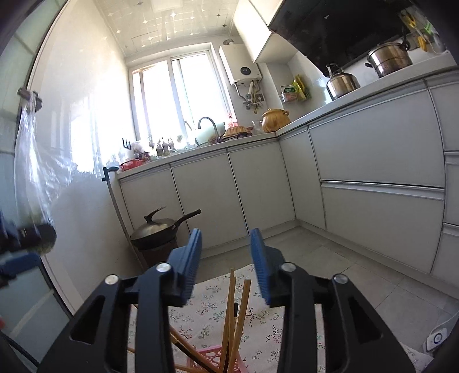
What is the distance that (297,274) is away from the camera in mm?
70

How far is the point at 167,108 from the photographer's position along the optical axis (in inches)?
69.64

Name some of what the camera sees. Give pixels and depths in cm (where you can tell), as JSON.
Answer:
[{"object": "pink holder", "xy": [211, 357]}, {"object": "yellow clay pot", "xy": [275, 120], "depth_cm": 118.8}, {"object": "floral tablecloth", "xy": [258, 324], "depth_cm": 30.4}]

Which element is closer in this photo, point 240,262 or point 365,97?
point 365,97

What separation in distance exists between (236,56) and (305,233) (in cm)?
187.6

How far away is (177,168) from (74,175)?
690 mm

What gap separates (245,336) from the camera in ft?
0.911

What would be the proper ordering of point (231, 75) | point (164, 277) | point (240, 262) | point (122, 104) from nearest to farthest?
point (164, 277), point (240, 262), point (122, 104), point (231, 75)

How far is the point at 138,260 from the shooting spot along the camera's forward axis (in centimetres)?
82.6

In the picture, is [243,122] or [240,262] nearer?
[240,262]

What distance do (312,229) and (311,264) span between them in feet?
1.358

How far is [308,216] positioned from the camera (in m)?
1.137

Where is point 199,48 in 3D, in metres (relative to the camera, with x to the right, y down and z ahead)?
(-0.343, -1.800, 1.706)

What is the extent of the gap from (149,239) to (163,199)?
0.362 metres

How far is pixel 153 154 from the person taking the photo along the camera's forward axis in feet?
5.508

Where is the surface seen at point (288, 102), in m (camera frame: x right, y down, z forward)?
(0.590, -0.839, 1.482)

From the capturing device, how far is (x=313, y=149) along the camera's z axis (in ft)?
2.947

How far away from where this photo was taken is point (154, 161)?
3.705 ft
